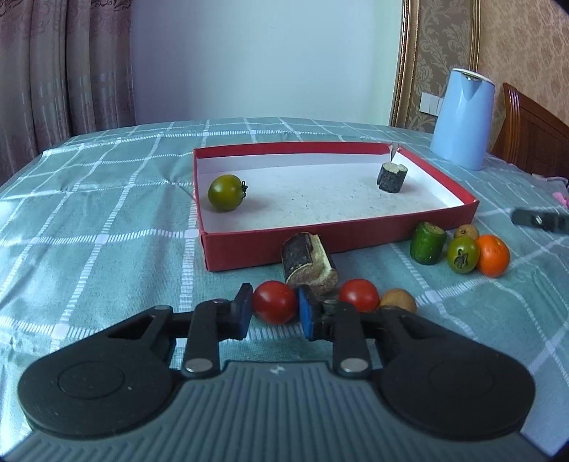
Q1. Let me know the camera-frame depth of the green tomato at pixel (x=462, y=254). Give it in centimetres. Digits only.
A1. 18.7

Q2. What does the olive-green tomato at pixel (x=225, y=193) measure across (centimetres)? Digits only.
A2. 3.3

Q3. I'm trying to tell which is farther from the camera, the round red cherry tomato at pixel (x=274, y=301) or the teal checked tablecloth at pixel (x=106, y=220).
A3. teal checked tablecloth

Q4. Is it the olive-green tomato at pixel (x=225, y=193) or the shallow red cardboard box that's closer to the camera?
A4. shallow red cardboard box

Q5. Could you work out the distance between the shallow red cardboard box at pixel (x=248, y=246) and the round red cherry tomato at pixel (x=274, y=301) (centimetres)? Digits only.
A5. 5.1

